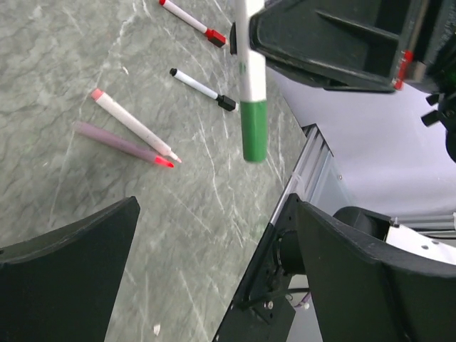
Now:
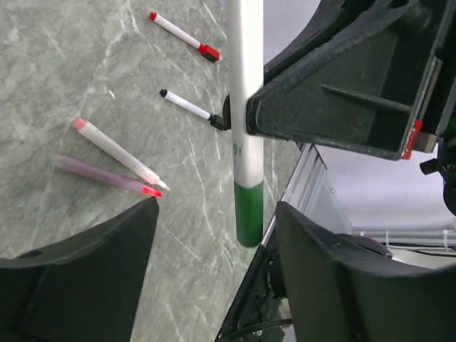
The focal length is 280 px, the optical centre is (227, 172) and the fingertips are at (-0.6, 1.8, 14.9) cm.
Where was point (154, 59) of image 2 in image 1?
[164, 41]
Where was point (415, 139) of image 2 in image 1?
[407, 69]
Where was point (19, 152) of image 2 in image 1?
[43, 116]
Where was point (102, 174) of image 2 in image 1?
[117, 142]
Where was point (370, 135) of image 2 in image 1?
[364, 67]
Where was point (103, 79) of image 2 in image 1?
[117, 56]
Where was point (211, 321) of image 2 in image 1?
[223, 292]
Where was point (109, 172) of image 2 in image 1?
[124, 140]
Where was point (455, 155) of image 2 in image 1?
[454, 103]
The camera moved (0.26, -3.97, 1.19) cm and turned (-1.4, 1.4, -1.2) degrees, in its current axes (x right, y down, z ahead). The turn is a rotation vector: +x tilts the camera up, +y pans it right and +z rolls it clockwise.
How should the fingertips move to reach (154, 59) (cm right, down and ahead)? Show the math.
Match in image 1: (164, 41)
Lens distortion: small
Corrected for the turn = (164, 41) rotated by (1.4, -1.4, 1.2) degrees = (159, 30)
Parallax in y = 30 − 59 = -29 px
Pixels from centre = 30 − 172 = -142 px
Depth = (focal length × move down − pixels from centre × move ahead) / parallax = (280 × (-3.97) − (-142) × 1.19) / (-29) = (-1111.6 − (-168.98)) / (-29) = -942.62 / (-29) = 32.5 cm
Right of the camera = (x − centre x) × depth / focal length = (154 − 227) × 32.5 / 280 = -8.5 cm
Down from the camera = (y − centre y) × depth / focal length = (59 − 172) × 32.5 / 280 = -13.1 cm
From the fingertips = (right, down, depth) − fingertips = (-8.5, -13.1, 32.5) − (-0.6, 1.8, 14.9) = (-7.9, -14.9, 17.6) cm
Would the fingertips close on that exact spot? no
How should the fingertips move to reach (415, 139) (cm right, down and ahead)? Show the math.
Match in image 1: (407, 69)
Lens distortion: small
Corrected for the turn = (407, 69) rotated by (1.4, -1.4, 1.2) degrees = (401, 67)
Parallax in y = 67 − 139 = -72 px
Pixels from centre = 67 − 172 = -105 px
Depth = (focal length × move down − pixels from centre × move ahead) / parallax = (280 × (-3.97) − (-105) × 1.19) / (-72) = (-1111.6 − (-124.95)) / (-72) = -986.65 / (-72) = 13.7 cm
Right of the camera ≈ 9.4 cm
Down from the camera ≈ -1.7 cm
From the fingertips = (right, down, depth) − fingertips = (9.4, -1.7, 13.7) − (-0.6, 1.8, 14.9) = (10.0, -3.5, -1.2) cm
Would the fingertips close on that exact spot? no
